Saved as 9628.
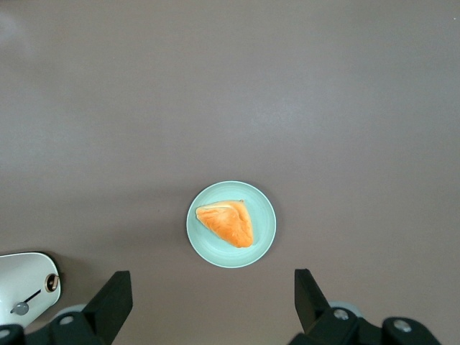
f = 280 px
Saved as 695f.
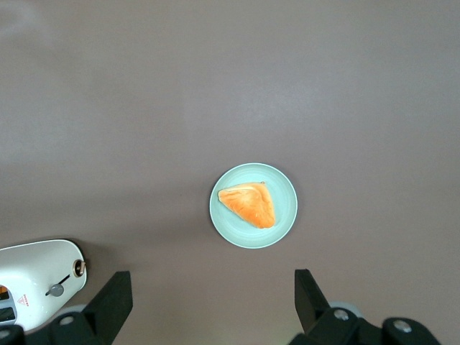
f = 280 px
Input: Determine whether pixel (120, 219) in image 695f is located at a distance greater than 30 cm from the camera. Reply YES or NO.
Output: YES
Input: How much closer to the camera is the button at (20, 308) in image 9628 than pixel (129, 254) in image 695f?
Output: 15.8 cm
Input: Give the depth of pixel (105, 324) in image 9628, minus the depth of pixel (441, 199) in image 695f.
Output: -54.5 cm
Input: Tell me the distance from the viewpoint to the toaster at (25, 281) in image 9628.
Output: about 55.1 cm
